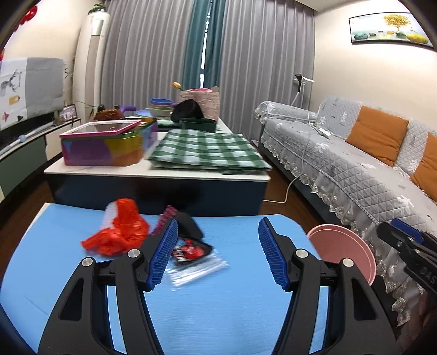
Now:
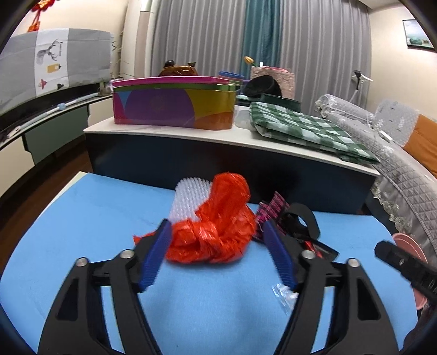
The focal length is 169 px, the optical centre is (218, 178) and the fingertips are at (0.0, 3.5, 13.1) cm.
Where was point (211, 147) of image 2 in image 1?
[121, 180]
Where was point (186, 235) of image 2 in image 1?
[105, 237]
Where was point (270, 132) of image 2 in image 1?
[160, 162]
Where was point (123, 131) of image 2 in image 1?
[69, 172]
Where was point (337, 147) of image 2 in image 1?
[216, 164]
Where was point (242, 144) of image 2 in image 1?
[139, 176]
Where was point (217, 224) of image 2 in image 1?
[121, 229]
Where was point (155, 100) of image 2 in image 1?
[87, 148]
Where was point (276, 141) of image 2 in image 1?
[165, 168]
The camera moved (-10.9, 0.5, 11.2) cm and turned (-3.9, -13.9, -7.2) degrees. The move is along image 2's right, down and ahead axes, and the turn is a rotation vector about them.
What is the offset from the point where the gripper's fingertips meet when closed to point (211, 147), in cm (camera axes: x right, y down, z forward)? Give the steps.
Match in image 1: (121, 180)
Lens distortion: too large to triangulate
Estimated depth ≈ 23.6 cm
Right of the camera = (x - centre x) × depth / focal length = (211 - 218) × 23.6 / 169 = -1.0 cm
Down from the camera = (y - centre y) × depth / focal length = (147 - 178) × 23.6 / 169 = -4.3 cm
Offset = (right, down, depth) - fingertips = (-1.0, -4.3, 23.6) - (0.0, 3.5, 13.1) = (-1.0, -7.8, 10.5) cm
If I closed now, would that point be between the fingertips? no
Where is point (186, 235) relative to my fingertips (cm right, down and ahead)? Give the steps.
Match in image 1: (105, 237)
Lens distortion: too large to triangulate
Estimated depth ≈ 15.8 cm
Right of the camera ≈ -3.2 cm
Down from the camera ≈ 5.7 cm
Offset = (right, down, depth) - fingertips = (-3.2, 5.7, 15.8) - (0.0, 3.5, 13.1) = (-3.2, 2.2, 2.7) cm
If I closed now, would that point be between the fingertips? no
